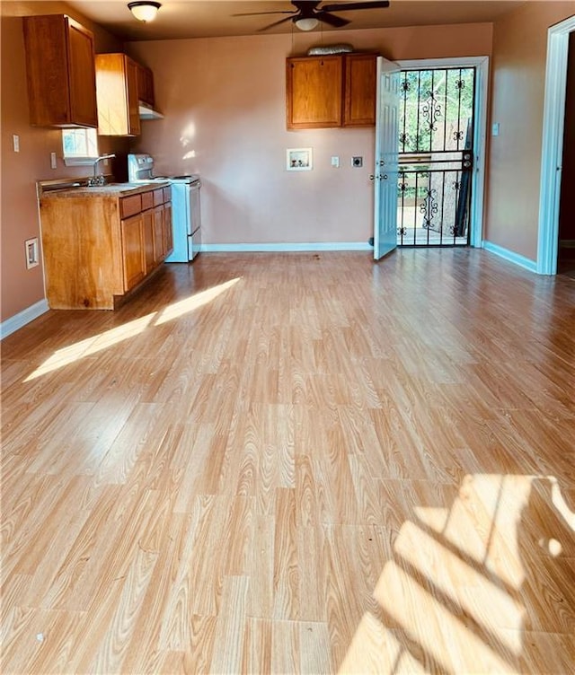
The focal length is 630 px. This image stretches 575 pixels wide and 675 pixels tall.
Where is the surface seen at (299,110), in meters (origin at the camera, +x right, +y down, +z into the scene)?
(0.14, -2.58, 7.12)

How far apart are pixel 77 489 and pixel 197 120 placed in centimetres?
606

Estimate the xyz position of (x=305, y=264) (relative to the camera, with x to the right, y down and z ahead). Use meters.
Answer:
(0.20, -0.79, 6.71)

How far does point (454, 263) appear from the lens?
21.4ft

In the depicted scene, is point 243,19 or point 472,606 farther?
point 243,19

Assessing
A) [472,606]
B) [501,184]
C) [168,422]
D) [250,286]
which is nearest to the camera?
[472,606]

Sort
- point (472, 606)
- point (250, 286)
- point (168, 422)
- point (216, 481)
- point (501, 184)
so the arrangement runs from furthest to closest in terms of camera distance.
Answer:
point (501, 184) → point (250, 286) → point (168, 422) → point (216, 481) → point (472, 606)

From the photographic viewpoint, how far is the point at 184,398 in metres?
2.96

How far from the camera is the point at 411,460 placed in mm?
2322

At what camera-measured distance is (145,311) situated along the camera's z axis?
471 centimetres

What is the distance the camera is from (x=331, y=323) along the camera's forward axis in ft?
14.0

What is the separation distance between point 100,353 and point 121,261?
1.17m

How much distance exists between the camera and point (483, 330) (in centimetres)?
404

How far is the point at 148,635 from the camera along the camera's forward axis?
57.4 inches

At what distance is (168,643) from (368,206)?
658 centimetres

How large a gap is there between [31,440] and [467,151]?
6.42 m

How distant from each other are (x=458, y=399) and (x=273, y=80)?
5.44 m

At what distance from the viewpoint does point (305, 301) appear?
4.98m

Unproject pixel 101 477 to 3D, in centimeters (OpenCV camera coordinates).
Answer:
(-66, 50, 221)

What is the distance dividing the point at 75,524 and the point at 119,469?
370 mm

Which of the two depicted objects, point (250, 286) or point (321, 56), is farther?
point (321, 56)

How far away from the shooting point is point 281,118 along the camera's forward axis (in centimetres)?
728

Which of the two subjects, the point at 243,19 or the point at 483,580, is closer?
the point at 483,580
